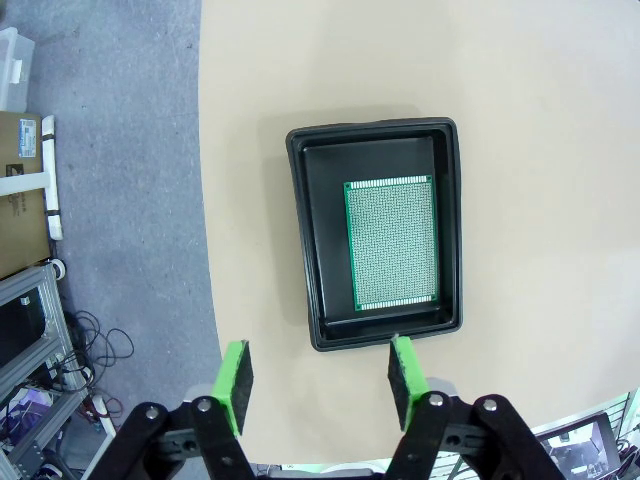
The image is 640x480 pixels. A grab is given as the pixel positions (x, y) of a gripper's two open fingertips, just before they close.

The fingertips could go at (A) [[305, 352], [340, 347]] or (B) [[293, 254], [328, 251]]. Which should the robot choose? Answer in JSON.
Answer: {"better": "B", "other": "slips"}

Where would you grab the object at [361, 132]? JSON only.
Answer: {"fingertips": [[290, 245], [329, 241]]}

